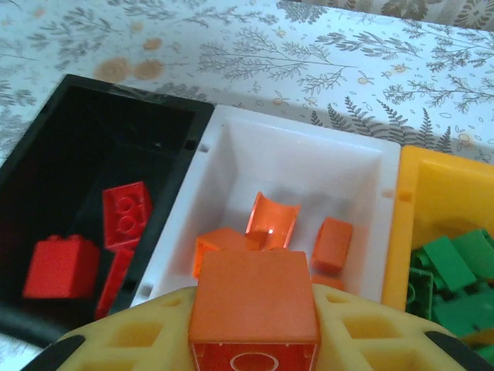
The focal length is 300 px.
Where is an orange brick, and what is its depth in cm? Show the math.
Location: (328, 259)
Edge pixels: (316, 242), (347, 250)
Span in the image = sqrt((347 - 316)^2 + (250 - 242)^2) = 32 px
Physical span: about 2.1 cm
Distance from the camera = focal length * physical span / span in the image = 300 * 2.1 / 32 = 19.7 cm
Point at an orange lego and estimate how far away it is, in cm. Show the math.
Location: (255, 317)
Edge pixels: (192, 309), (315, 309)
Span in the image = 315 - 192 = 123 px
Physical span: about 3.1 cm
Distance from the camera = focal length * physical span / span in the image = 300 * 3.1 / 123 = 7.6 cm
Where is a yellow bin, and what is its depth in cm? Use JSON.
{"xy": [444, 191], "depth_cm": 18.8}
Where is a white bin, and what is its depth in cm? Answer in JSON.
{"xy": [335, 173], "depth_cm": 21.4}
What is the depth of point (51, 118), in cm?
21.0
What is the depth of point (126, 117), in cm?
23.7
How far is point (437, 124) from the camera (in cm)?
27.7
